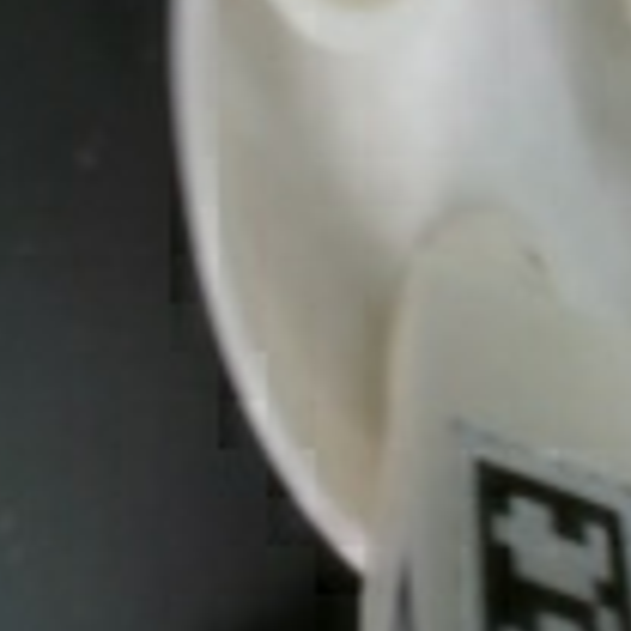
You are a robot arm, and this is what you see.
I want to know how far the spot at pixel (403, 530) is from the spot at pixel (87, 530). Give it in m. 0.084 meters.
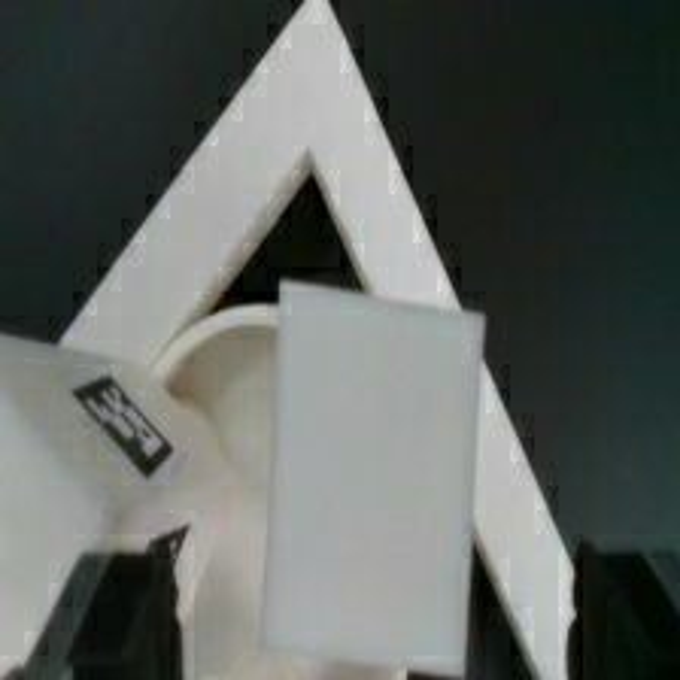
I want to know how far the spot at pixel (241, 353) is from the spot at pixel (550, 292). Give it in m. 0.116 meters.
